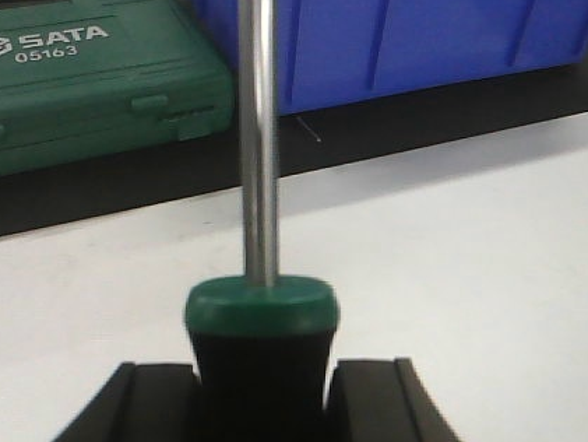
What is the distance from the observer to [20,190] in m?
0.664

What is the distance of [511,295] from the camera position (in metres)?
0.644

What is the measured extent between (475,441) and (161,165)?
39.9 cm

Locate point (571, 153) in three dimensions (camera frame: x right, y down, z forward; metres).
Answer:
(0.321, -0.078, 0.821)

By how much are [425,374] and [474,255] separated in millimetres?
162

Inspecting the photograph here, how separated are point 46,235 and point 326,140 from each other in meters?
0.314

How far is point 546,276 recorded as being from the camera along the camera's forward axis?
2.186ft

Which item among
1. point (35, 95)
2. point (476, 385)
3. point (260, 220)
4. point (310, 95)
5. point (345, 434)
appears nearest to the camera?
point (345, 434)

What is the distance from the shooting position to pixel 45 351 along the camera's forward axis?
559mm

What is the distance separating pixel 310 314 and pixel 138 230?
1.941ft

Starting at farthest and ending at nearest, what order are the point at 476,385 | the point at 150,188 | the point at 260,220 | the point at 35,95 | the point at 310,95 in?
1. the point at 310,95
2. the point at 150,188
3. the point at 35,95
4. the point at 476,385
5. the point at 260,220

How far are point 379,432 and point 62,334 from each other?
530mm

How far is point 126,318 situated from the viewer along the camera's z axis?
59.2 cm

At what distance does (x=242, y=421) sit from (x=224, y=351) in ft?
0.035

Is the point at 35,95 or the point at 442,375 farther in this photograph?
the point at 35,95

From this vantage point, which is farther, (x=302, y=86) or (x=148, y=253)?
(x=302, y=86)

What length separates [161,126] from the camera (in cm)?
69.7

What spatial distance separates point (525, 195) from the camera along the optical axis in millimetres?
758

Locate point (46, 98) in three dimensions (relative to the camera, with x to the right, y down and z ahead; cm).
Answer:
(-23.1, -11.4, 64.1)

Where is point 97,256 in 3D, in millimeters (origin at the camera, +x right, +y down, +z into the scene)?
(-186, 34, 645)

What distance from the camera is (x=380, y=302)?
0.627 metres

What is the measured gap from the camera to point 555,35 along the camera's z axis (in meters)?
0.847
